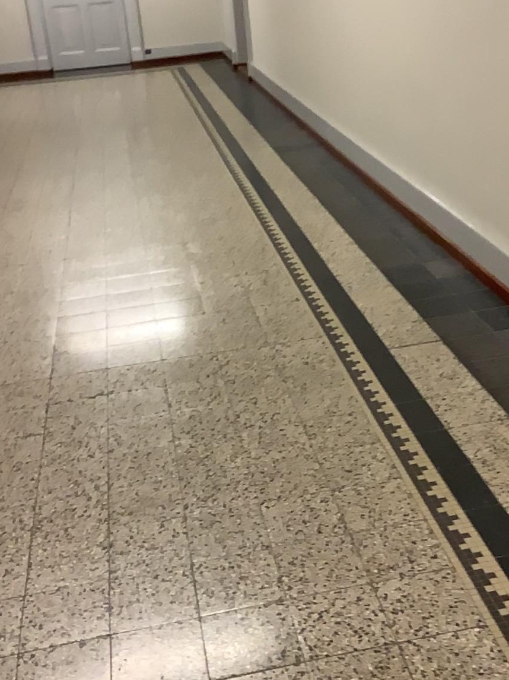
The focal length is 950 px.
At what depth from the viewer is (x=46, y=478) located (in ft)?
9.25

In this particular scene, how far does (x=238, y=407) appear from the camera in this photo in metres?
3.14

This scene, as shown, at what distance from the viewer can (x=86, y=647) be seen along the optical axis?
2.16 m

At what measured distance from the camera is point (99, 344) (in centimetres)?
368

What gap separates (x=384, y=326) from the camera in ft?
11.7

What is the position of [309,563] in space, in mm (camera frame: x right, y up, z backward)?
(133, -533, -2347)

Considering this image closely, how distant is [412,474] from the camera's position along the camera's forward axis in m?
2.66

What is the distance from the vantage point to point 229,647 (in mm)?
2113

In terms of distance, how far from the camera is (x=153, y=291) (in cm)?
415

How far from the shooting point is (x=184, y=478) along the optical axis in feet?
9.05

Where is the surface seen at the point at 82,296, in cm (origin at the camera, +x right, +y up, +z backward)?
(-75, 19, -418)

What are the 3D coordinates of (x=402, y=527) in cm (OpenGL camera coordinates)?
(37, -47, -244)
